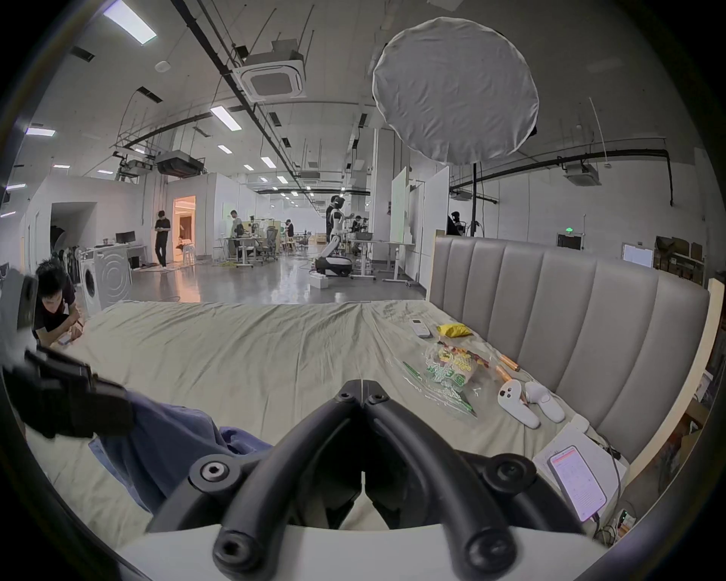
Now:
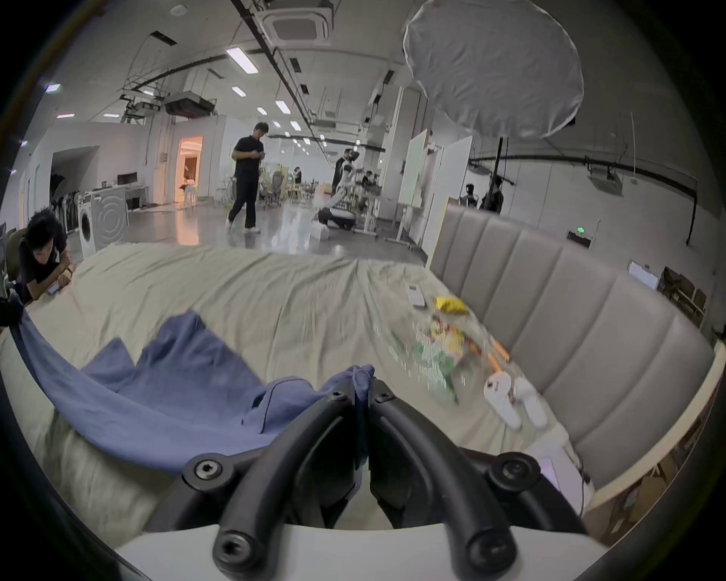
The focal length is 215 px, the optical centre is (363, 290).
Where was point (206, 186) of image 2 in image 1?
[203, 245]
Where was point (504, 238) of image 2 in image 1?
[492, 257]
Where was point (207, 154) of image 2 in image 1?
[200, 213]
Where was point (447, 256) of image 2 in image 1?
[444, 285]
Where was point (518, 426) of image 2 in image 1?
[537, 424]
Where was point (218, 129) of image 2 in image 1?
[209, 188]
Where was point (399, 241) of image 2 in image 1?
[396, 280]
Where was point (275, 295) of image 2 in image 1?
[290, 343]
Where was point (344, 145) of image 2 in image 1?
[330, 193]
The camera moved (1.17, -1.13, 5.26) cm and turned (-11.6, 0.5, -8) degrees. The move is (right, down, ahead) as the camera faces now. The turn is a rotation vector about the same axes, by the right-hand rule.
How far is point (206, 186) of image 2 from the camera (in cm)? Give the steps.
Same point in image 1: (203, 245)
Lens distortion: too large to triangulate
Depth by eye ≈ 505.8 cm
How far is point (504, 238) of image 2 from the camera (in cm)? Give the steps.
Same point in image 1: (492, 257)
Lens distortion: too large to triangulate
Depth by eye ≈ 55.4 cm
